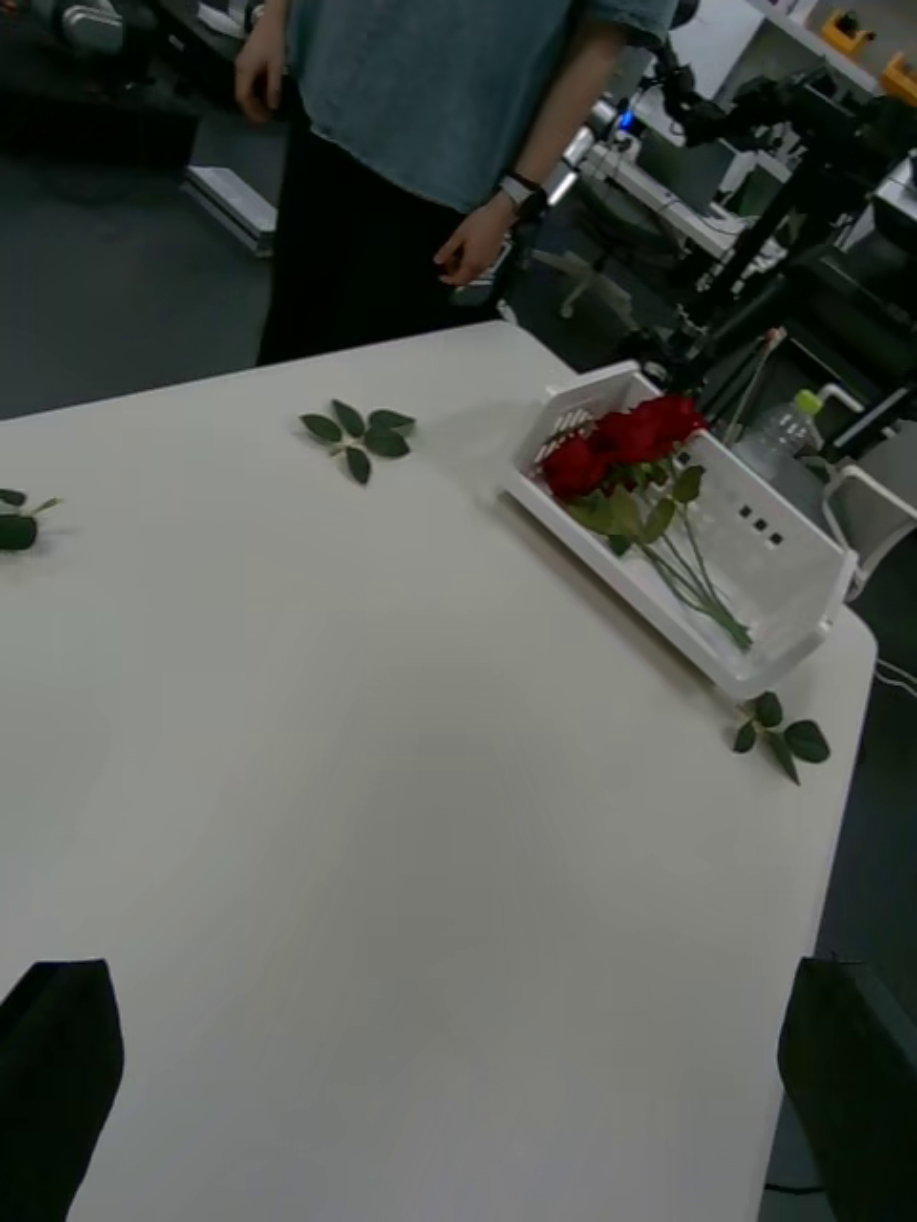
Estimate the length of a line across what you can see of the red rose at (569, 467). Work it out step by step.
Actual size ≈ 6.1 cm
Endpoints: (553, 451), (592, 490)
Apparent size = sqrt((592 - 553)^2 + (490 - 451)^2) = 55 px
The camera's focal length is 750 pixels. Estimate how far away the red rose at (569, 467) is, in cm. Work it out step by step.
Depth = focal length * actual size / apparent size = 750 * 6.1 / 55 = 83.2 cm
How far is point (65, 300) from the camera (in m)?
1.878
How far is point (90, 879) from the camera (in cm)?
38.7
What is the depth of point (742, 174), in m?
3.140
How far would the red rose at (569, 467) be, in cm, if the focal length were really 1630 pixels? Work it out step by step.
Depth = focal length * actual size / apparent size = 1630 * 6.1 / 55 = 180.8 cm
